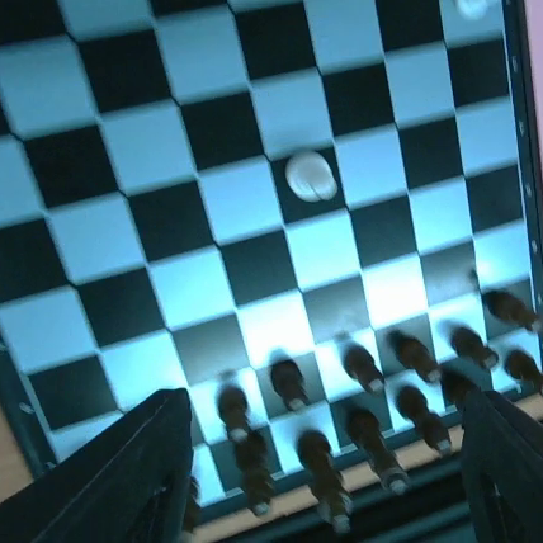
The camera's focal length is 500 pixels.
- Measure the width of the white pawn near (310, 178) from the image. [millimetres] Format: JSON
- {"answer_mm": 20}
